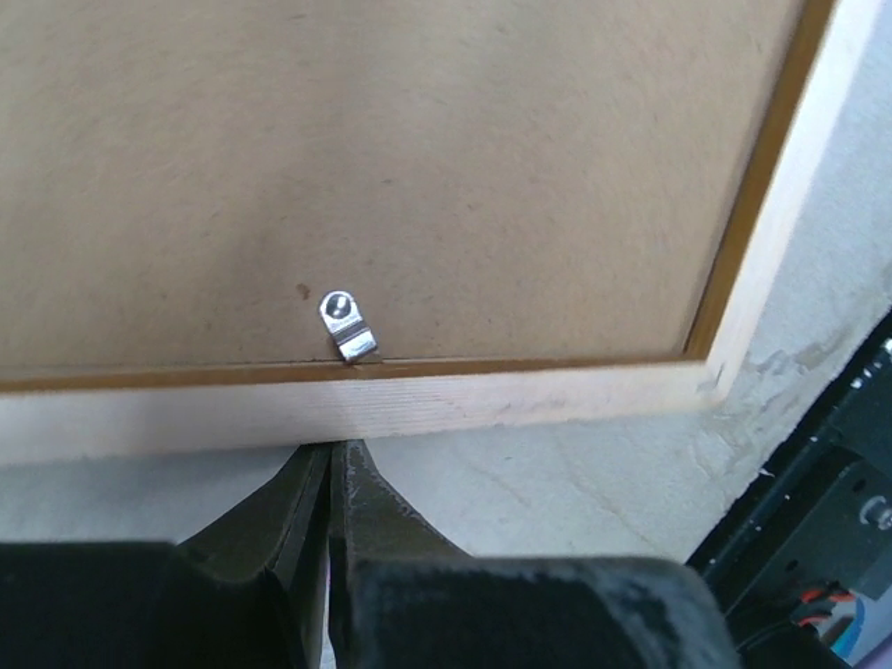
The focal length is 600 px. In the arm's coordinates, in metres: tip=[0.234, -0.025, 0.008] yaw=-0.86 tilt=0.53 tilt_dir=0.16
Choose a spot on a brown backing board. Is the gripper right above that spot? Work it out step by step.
Brown backing board: pixel (14, 247)
Spot straight below the gripper: (332, 436)
Offset right in the image ≈ -0.061 m
Offset up in the image ≈ 0.054 m
Image right, in the arm's axes = (cos(yaw), sin(yaw)) = (cos(-0.86), sin(-0.86)) = (0.652, -0.758)
Image up, in the arm's axes = (-sin(yaw), cos(yaw)) = (0.758, 0.652)
Move = offset right × image right + offset up × image up = -0.061 × (0.652, -0.758) + 0.054 × (0.758, 0.652) = (0.001, 0.081) m
New position = tip + move = (0.234, -0.025) + (0.001, 0.081) = (0.235, 0.056) m
Distance to move = √(0.001² + 0.081²) = 0.081 m
Lined up (within 0.02 m)? 0.081 ≥ 0.02, so no
